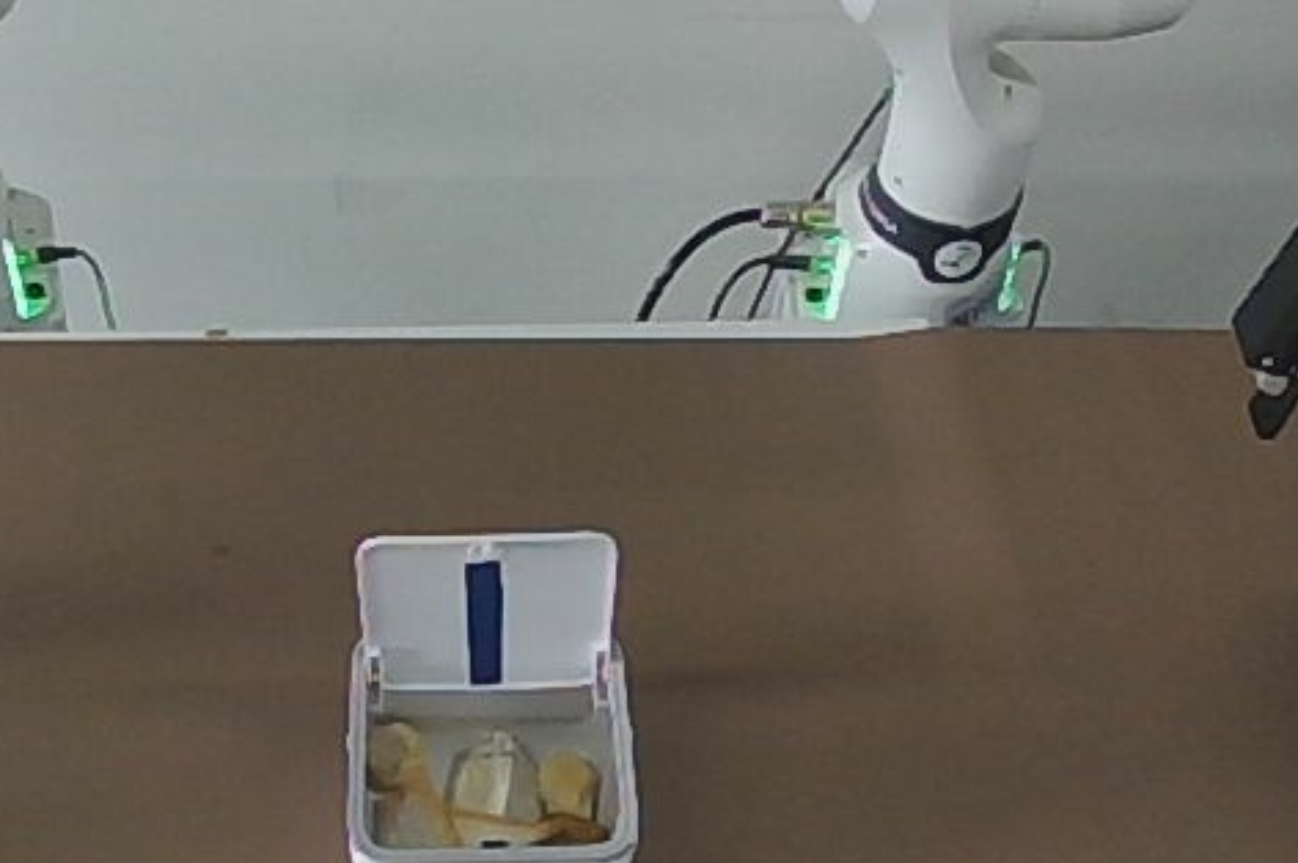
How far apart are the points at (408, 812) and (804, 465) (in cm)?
41.0
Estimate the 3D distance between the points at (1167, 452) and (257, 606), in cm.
64.4
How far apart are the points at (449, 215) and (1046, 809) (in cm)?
117.2
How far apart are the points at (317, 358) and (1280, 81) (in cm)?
125.6
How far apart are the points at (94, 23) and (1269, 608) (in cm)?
126.1
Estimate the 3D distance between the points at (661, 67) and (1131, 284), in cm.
70.4
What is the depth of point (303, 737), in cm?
103.7
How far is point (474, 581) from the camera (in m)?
0.880
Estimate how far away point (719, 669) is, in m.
1.076
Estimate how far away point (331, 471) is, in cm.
117.0
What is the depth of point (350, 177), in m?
1.915
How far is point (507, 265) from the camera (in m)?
2.028
